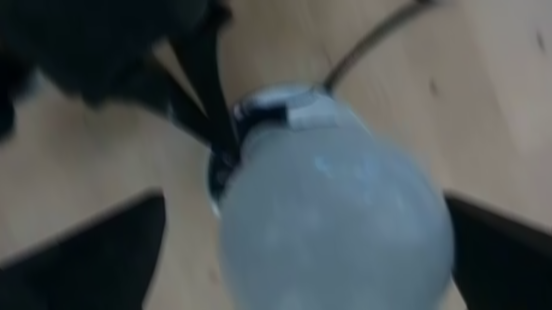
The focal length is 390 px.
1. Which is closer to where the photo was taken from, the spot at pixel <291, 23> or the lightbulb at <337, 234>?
It's the lightbulb at <337, 234>.
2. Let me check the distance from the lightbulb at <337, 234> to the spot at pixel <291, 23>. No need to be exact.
Estimated: 171 mm.
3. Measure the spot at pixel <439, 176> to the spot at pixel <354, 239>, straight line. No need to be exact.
Straight line: 175 mm.
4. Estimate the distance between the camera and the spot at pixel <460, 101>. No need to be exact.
Around 238 mm.
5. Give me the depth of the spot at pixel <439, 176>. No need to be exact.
I'd estimate 241 mm.
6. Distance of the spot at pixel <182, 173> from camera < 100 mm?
No.
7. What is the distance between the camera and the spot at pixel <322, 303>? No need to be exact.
88 mm or so.
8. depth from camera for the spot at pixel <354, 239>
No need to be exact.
That's 87 mm.
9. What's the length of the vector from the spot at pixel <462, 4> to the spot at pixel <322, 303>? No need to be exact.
It comes to 215 mm.
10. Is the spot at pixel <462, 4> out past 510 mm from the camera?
No.
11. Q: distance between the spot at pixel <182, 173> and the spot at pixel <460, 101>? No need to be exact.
Straight line: 173 mm.
